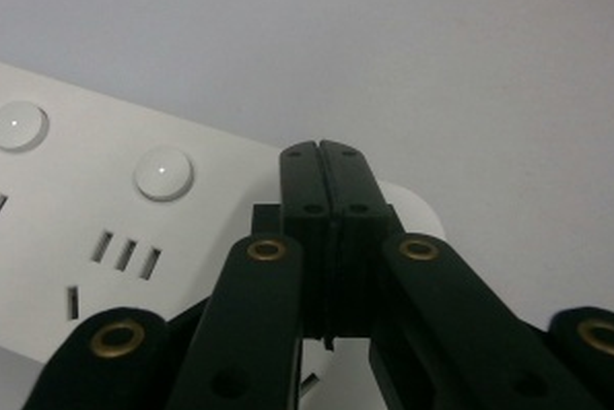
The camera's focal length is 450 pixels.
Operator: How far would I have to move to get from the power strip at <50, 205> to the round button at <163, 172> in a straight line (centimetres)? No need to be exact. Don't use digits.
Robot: three centimetres
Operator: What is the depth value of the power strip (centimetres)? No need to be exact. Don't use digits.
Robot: eleven centimetres
